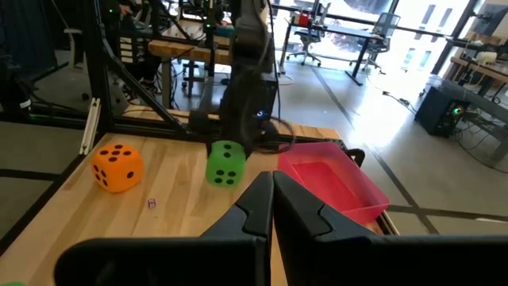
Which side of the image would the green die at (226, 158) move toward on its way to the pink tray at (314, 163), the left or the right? Right
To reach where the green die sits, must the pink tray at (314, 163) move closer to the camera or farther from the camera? Closer
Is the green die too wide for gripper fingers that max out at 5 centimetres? Yes
